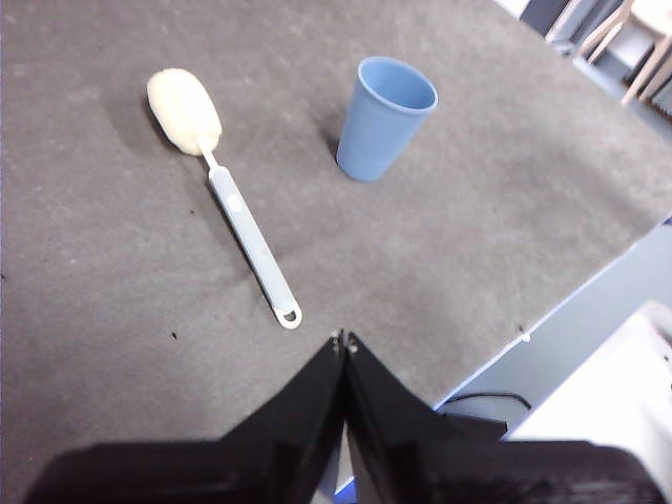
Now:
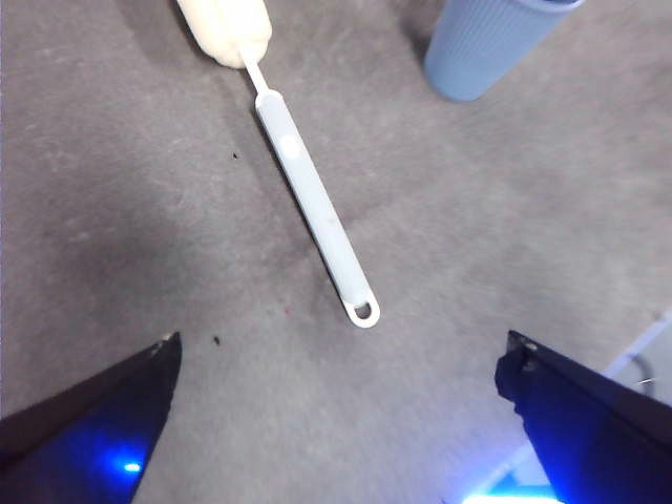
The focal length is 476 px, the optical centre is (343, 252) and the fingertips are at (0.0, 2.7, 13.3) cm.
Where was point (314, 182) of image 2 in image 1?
[252, 226]
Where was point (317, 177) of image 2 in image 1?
[254, 223]
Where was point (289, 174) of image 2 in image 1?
[233, 222]
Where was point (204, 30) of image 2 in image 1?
[172, 126]
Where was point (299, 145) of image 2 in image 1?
[241, 202]
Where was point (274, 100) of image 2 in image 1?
[223, 173]
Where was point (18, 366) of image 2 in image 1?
[18, 349]
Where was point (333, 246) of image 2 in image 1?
[266, 269]
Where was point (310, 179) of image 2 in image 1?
[249, 224]
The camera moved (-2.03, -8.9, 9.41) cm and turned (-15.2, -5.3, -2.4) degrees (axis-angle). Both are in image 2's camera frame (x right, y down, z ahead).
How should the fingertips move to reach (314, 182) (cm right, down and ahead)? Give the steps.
Match in image 1: (252, 226)
Lens distortion: small
Corrected for the turn = (252, 226) rotated by (15.2, 5.3, 2.4) degrees = (298, 92)
Disparity in y = 92 − 182 = -90 px
Pixels from centre = 92 − 252 = -160 px
Depth = (focal length × move down − pixels from centre × move ahead) / disparity = (476 × (-8.9) − (-160) × 9.41) / (-90) = (-4236.4 − (-1505.6)) / (-90) = -2730.8 / (-90) = 30.3 cm
Right of the camera = (x − centre x) × depth / focal length = (314 − 343) × 30.3 / 476 = -1.8 cm
Down from the camera = (y − centre y) × depth / focal length = (182 − 252) × 30.3 / 476 = -4.5 cm
Offset = (right, down, depth) − fingertips = (-1.8, -4.5, 30.3) − (0.0, 2.7, 13.3) = (-1.8, -7.2, 17.0) cm
Between the fingers? no
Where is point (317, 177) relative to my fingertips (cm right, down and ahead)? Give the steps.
Match in image 1: (254, 223)
Lens distortion: small
Corrected for the turn = (254, 223) rotated by (15.2, 5.3, 2.4) degrees = (300, 89)
Disparity in y = 89 − 177 = -88 px
Pixels from centre = 89 − 252 = -163 px
Depth = (focal length × move down − pixels from centre × move ahead) / disparity = (476 × (-8.9) − (-163) × 9.41) / (-88) = (-4236.4 − (-1533.83)) / (-88) = -2702.57 / (-88) = 30.7 cm
Right of the camera = (x − centre x) × depth / focal length = (317 − 343) × 30.7 / 476 = -1.7 cm
Down from the camera = (y − centre y) × depth / focal length = (177 − 252) × 30.7 / 476 = -4.8 cm
Offset = (right, down, depth) − fingertips = (-1.7, -4.8, 30.7) − (0.0, 2.7, 13.3) = (-1.7, -7.5, 17.4) cm
Between the fingers? no
